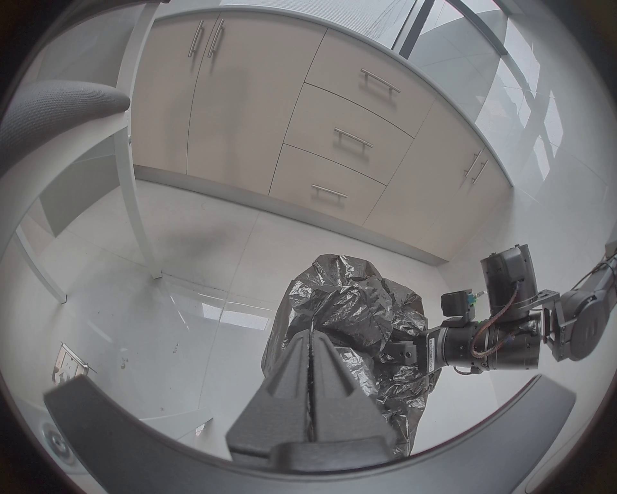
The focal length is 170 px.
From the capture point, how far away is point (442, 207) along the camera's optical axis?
2.270 feet

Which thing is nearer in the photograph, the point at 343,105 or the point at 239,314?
the point at 239,314

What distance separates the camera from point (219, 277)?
45.2 cm

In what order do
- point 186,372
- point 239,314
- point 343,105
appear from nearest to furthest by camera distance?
point 186,372 < point 239,314 < point 343,105

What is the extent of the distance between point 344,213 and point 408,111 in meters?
0.49

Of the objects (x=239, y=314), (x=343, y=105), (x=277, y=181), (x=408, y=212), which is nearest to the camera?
(x=239, y=314)

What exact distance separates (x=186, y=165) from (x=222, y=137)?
20.8 cm

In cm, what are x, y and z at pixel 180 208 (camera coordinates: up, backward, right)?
(16.6, -58.5, -53.6)

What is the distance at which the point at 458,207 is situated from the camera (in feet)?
2.25

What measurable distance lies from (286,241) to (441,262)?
1.14m

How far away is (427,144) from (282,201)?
2.167 ft

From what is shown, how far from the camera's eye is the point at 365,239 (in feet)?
2.93

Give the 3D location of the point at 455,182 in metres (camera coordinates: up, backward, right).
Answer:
(0.311, -0.600, 0.702)

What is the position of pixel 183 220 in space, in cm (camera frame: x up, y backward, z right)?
(10.7, -54.8, -48.2)

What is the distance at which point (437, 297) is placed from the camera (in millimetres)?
784

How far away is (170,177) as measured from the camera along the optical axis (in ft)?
2.03

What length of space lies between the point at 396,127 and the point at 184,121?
0.79m

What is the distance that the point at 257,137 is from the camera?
0.51m

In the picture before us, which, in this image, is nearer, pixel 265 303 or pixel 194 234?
pixel 265 303

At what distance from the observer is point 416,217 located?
736 millimetres

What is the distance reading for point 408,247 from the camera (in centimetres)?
92.7

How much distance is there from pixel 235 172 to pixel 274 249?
1.129ft
